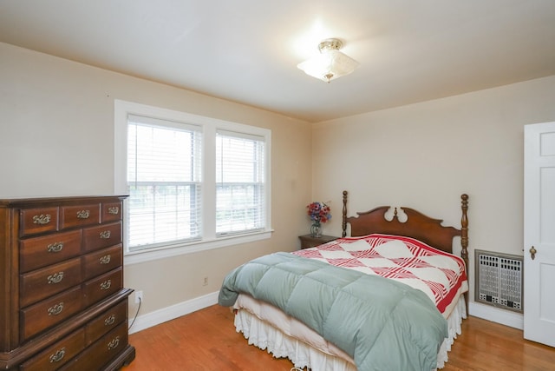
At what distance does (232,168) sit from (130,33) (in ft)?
6.36

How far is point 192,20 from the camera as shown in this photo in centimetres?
179

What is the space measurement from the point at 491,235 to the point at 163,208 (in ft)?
11.8

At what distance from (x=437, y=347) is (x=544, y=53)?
7.97 ft

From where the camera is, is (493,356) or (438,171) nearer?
(493,356)

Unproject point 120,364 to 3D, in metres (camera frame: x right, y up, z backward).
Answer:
(-1.22, -1.39, -2.14)

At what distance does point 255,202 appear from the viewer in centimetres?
392

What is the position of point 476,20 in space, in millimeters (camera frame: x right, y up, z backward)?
(1283, 1062, -1780)

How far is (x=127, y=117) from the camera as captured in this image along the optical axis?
2.70m

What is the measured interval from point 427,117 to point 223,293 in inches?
125

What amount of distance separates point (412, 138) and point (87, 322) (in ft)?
12.6

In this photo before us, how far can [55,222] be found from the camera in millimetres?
1709

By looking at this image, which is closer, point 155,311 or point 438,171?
point 155,311

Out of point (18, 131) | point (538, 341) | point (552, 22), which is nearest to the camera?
point (552, 22)

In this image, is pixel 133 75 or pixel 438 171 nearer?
pixel 133 75

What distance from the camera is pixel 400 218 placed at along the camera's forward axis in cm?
367

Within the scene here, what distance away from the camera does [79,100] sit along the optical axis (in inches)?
95.3

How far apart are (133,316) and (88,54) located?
2.42m

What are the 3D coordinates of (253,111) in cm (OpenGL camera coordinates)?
(-33, 102, -382)

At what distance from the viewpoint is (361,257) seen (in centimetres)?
310

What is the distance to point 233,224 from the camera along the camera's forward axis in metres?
3.64

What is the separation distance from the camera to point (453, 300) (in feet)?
8.09

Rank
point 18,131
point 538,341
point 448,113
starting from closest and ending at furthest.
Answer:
point 18,131 → point 538,341 → point 448,113
